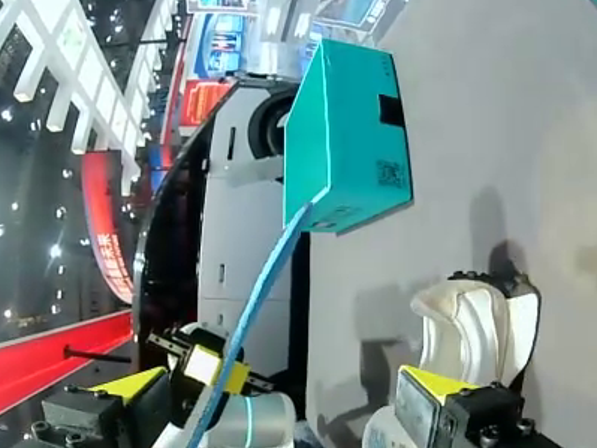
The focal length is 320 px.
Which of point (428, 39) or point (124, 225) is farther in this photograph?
point (124, 225)

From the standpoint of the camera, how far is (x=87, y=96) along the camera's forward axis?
5.430m

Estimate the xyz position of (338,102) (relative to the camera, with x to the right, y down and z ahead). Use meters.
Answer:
(0.065, -0.194, 0.479)

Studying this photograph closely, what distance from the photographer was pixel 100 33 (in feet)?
17.234

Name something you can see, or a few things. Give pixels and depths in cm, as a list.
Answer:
- dark label [388,171]: 47.7 cm

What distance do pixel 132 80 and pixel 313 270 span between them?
7.314 meters

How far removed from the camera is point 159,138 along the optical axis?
20.155 feet

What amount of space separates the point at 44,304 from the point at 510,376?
6.862 m

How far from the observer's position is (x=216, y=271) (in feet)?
8.453

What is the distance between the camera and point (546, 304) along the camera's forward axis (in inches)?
8.69

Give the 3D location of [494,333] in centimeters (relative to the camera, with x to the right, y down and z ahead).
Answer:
(16.7, 8.6, 21.9)

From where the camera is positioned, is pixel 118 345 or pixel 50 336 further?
pixel 118 345

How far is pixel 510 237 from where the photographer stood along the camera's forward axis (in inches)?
10.96

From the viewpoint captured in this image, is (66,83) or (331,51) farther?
(66,83)

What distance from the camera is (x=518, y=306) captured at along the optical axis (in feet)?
0.762

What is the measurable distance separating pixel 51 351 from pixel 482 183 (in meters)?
7.131

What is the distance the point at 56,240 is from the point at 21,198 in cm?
121.6

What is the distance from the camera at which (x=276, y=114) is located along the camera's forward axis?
2943 mm
